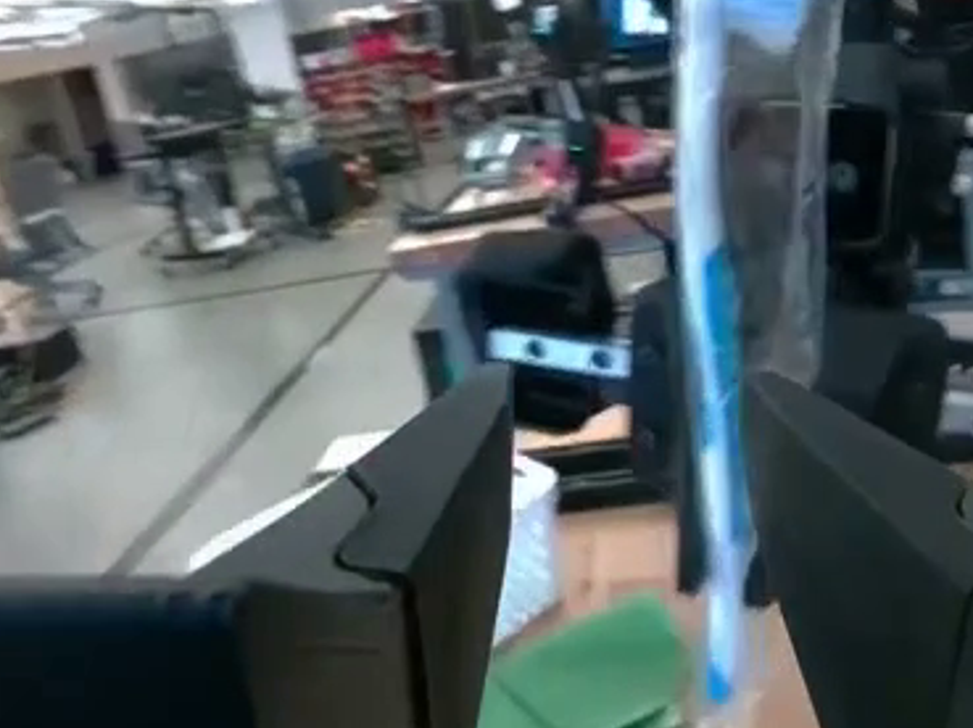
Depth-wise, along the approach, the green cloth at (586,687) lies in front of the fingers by 0.26 metres.
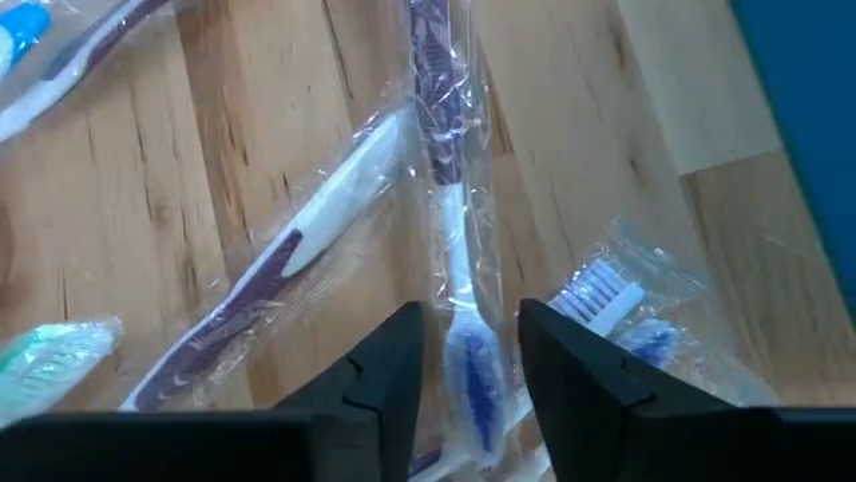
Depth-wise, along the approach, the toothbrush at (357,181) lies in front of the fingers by 0.02 metres.
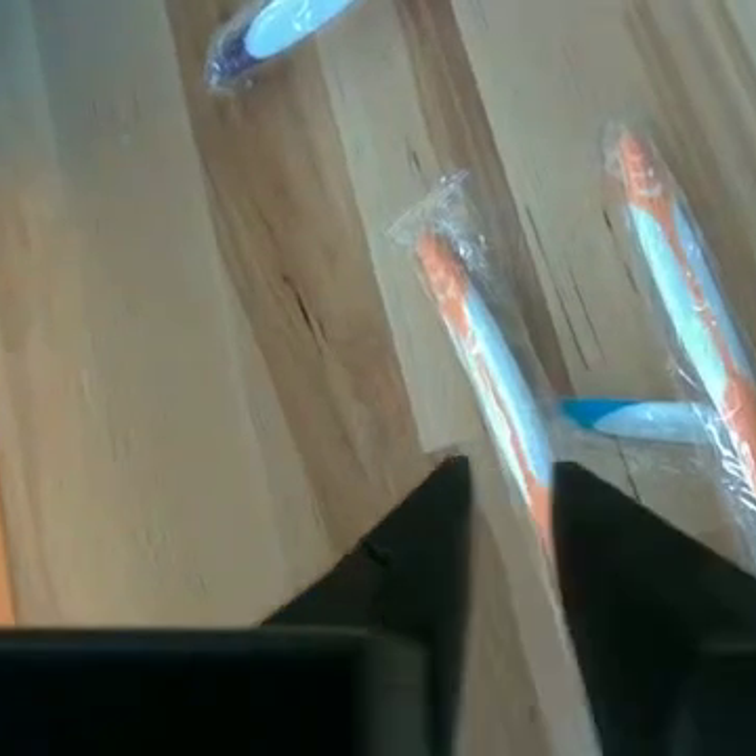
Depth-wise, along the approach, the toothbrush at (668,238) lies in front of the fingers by 0.10 metres.
